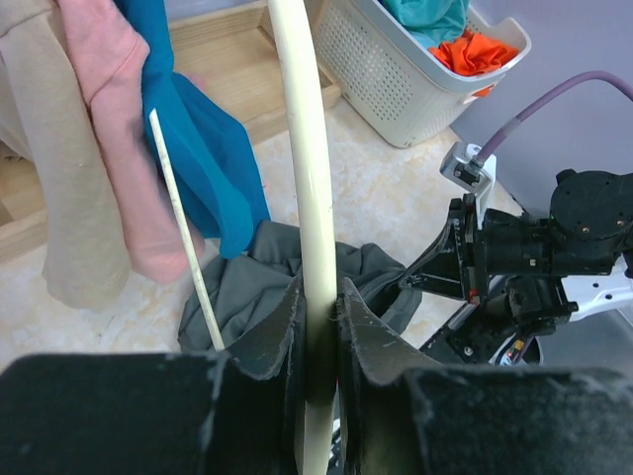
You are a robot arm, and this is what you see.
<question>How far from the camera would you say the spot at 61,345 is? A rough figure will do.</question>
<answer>0.45 meters</answer>
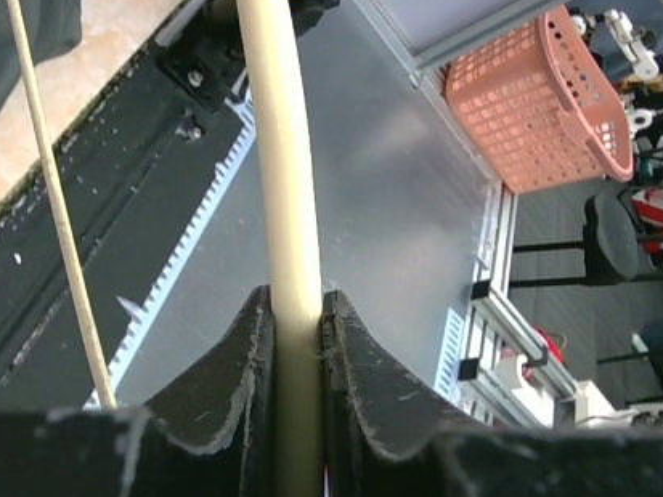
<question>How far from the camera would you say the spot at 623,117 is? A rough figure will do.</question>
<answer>1.02 meters</answer>
